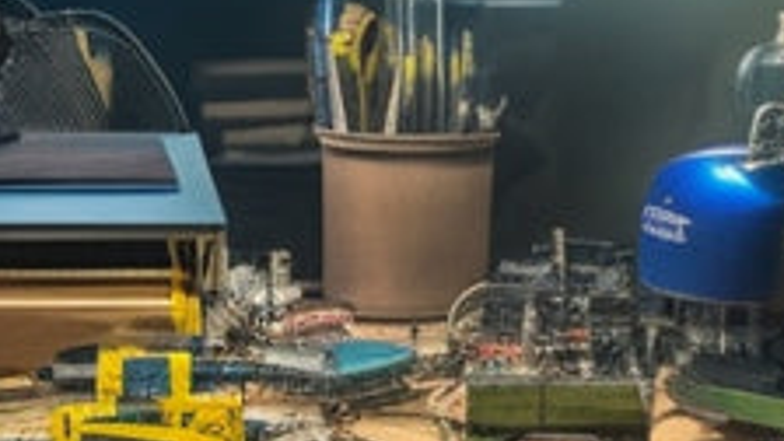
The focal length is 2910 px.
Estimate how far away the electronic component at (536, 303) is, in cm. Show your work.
Edges: (446, 327), (649, 327)
Physical span ≈ 20.6 cm
Apparent span = 649 - 446 = 203 px
Depth = focal length · physical span / apparent span = 2910 · 20.6 / 203 = 295.3 cm
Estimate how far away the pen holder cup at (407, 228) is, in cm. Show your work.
Edges: (407, 135), (407, 325)
Physical span ≈ 21.5 cm
Apparent span = 325 - 135 = 190 px
Depth = focal length · physical span / apparent span = 2910 · 21.5 / 190 = 329.3 cm
